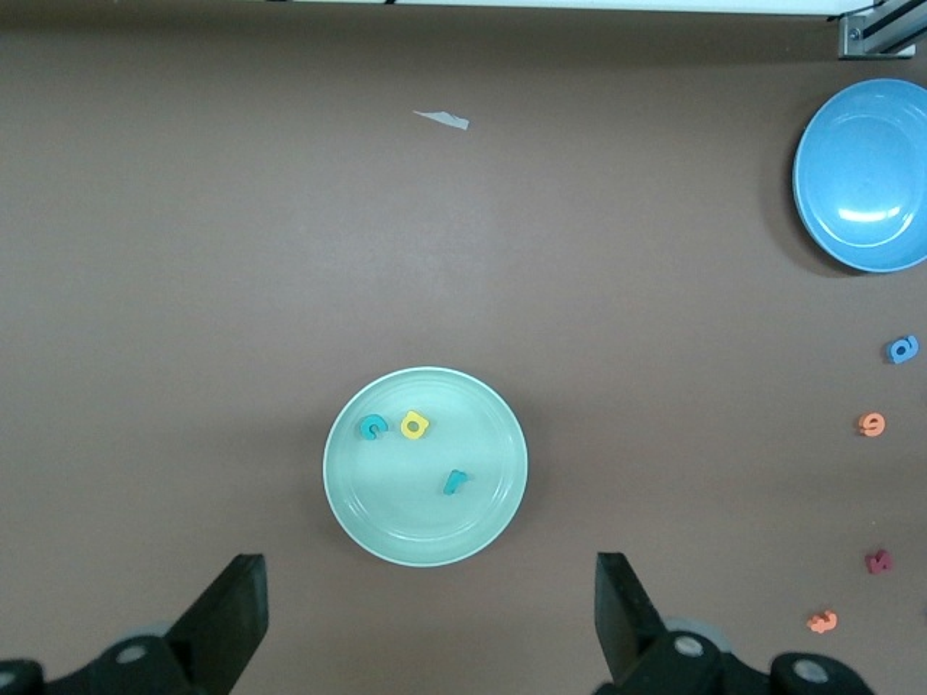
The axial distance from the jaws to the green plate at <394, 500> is 390 mm.
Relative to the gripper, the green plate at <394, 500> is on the left.
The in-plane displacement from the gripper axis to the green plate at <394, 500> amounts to 64 mm to the left and 119 mm down.
